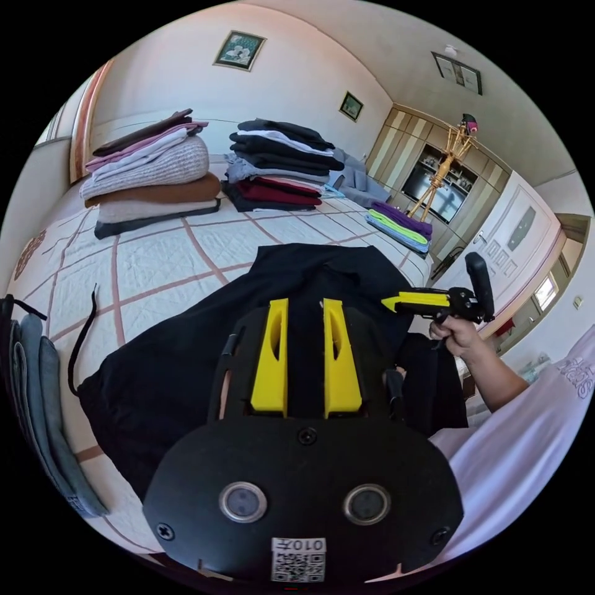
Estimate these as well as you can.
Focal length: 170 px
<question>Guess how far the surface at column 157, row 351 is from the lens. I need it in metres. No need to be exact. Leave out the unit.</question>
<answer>0.17</answer>
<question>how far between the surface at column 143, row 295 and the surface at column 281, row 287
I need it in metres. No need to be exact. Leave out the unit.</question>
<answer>0.28</answer>
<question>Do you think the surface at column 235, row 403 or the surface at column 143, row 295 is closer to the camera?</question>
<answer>surface at column 235, row 403</answer>
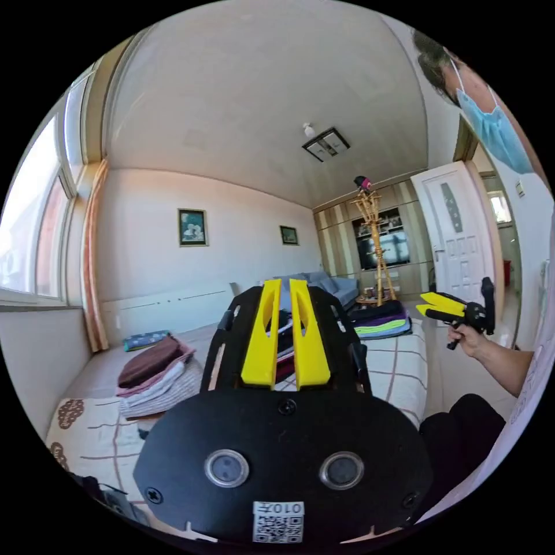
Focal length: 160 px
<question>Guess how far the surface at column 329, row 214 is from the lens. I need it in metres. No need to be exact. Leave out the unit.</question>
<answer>4.94</answer>
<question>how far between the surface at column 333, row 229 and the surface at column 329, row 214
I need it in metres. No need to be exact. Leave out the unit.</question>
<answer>0.54</answer>
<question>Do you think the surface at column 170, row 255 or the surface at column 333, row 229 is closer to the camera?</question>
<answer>surface at column 170, row 255</answer>
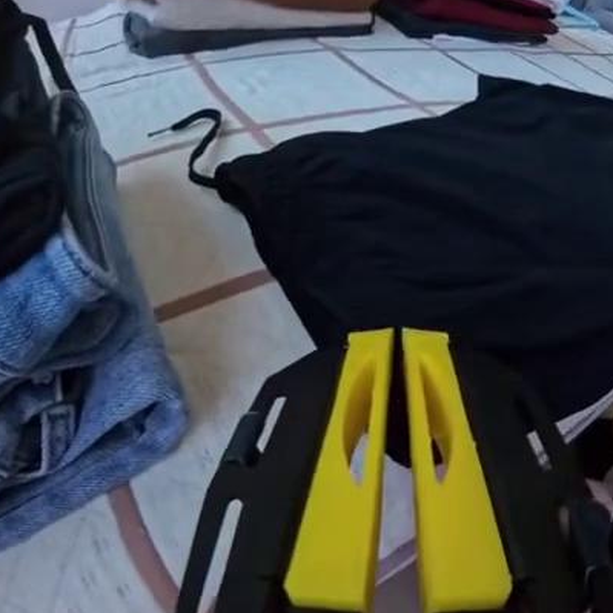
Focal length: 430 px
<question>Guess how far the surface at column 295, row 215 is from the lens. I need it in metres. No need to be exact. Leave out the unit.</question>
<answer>0.32</answer>
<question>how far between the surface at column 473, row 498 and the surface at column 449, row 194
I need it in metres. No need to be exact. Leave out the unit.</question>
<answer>0.31</answer>
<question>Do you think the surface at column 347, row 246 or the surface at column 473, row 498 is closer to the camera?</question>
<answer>surface at column 473, row 498</answer>
